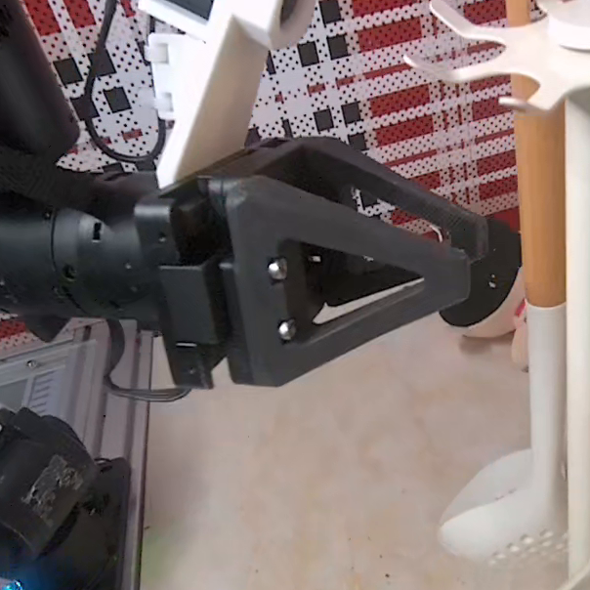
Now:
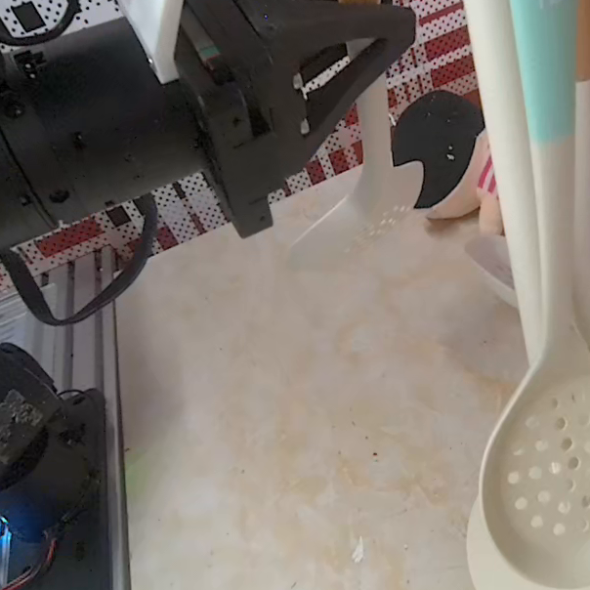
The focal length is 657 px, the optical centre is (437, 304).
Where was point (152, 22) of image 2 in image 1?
moved
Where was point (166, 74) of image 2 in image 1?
moved
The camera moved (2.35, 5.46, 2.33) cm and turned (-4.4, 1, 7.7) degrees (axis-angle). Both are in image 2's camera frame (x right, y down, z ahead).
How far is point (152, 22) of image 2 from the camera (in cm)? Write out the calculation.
In image 1: it moved, so can't triangulate
Estimated depth ≈ 20.7 cm
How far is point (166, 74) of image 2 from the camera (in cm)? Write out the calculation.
In image 1: it moved, so can't triangulate
Estimated depth ≈ 22.0 cm
